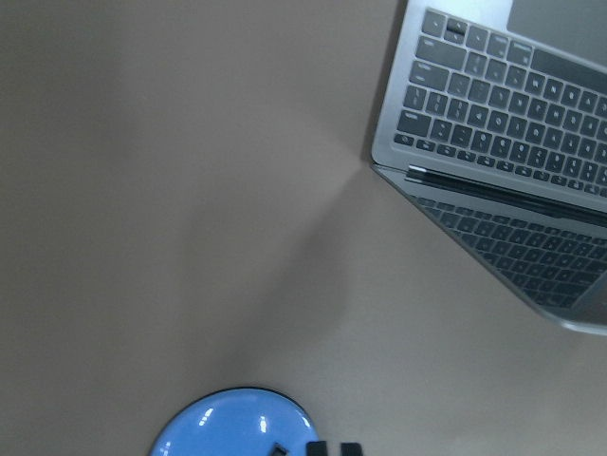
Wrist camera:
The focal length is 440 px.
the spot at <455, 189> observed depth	0.360m
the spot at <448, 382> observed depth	0.402m
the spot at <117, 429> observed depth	0.335m
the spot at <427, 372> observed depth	0.395m
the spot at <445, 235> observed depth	0.374m
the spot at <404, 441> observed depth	0.402m
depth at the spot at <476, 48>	0.341m
